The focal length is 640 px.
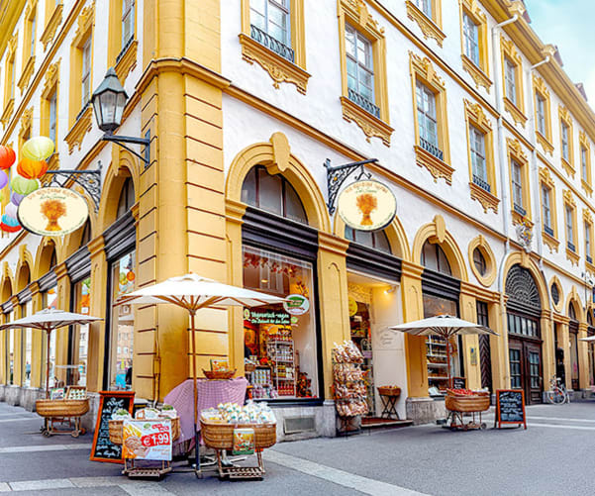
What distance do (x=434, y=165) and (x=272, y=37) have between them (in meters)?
6.00

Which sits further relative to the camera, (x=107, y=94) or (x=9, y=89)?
(x=9, y=89)

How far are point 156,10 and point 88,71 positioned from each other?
4355 mm

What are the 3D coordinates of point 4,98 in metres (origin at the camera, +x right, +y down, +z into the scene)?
(-10.09, -5.15, 21.94)

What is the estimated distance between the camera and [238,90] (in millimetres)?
9992

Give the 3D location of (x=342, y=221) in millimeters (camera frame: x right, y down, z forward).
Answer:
(828, -497, 11852)

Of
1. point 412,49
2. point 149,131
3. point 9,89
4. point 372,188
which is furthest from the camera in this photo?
point 9,89

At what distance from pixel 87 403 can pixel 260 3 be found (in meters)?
7.40

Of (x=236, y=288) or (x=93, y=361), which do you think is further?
(x=93, y=361)

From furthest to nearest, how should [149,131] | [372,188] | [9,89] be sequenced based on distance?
[9,89]
[372,188]
[149,131]

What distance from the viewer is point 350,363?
10.9 meters

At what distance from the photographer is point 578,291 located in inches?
1037

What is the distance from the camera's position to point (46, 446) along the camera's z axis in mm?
9180

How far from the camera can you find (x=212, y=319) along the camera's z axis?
877 cm

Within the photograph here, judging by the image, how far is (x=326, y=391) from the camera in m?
10.7

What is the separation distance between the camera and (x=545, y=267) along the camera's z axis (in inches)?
883

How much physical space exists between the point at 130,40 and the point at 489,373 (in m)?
12.6

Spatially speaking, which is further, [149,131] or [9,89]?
[9,89]

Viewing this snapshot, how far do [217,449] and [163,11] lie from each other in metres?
6.38

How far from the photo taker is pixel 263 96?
1050 centimetres

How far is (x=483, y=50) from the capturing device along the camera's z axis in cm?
1978

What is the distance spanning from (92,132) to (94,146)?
66 cm

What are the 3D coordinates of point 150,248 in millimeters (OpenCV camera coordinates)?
(-2033, 0, 8844)
